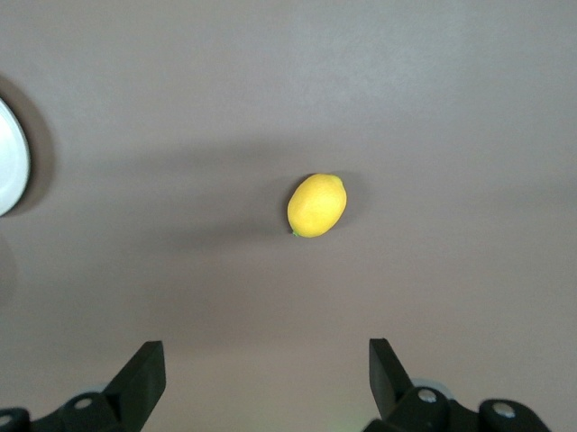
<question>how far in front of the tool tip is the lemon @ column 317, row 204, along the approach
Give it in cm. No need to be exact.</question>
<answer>about 23 centimeters</answer>
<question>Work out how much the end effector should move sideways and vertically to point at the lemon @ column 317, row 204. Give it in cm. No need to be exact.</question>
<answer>right by 4 centimeters, then up by 5 centimeters</answer>
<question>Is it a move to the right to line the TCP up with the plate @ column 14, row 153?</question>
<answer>no</answer>
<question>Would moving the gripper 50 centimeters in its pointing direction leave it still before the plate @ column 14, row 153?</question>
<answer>no</answer>
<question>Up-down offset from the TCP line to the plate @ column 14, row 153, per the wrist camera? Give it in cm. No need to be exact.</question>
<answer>up by 11 centimeters</answer>
